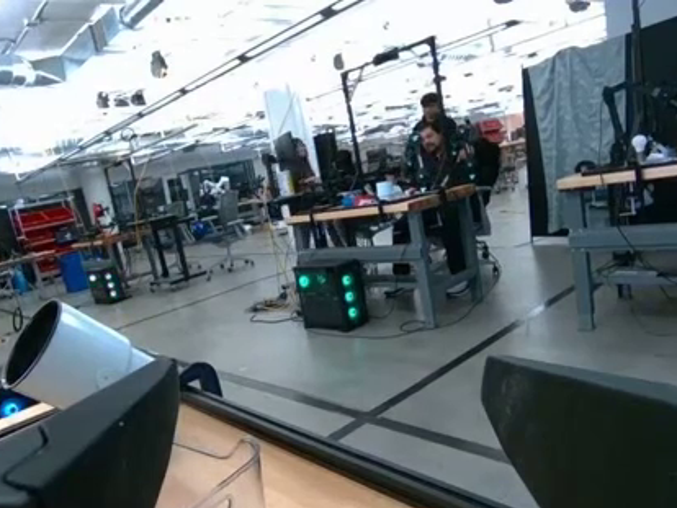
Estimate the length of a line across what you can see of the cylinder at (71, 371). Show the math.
Real size ≈ 10.1 cm
Edge pixels: (52, 406), (99, 322)
Size in pixels = √((99 − 52)² + (406 − 322)²) = 96 px
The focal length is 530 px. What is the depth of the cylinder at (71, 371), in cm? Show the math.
Depth = focal length × real size / size in pixels = 530 × 10.1 / 96 = 55.8 cm
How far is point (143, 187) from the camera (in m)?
5.666
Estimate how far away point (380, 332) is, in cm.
355.8
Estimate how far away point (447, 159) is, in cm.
347.7
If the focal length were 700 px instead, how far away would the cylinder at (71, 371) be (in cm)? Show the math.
Depth = focal length × real size / size in pixels = 700 × 10.1 / 96 = 73.6 cm
